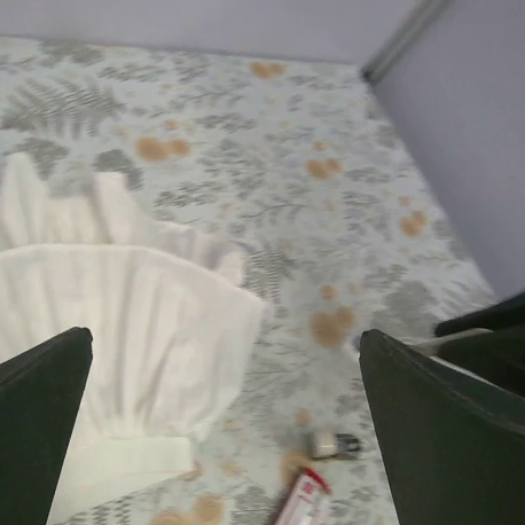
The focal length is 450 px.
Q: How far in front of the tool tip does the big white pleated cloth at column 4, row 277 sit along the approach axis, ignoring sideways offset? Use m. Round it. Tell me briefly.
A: 0.16 m ahead.
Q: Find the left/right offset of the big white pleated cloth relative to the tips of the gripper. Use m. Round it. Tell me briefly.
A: 0.19 m to the left, roughly.
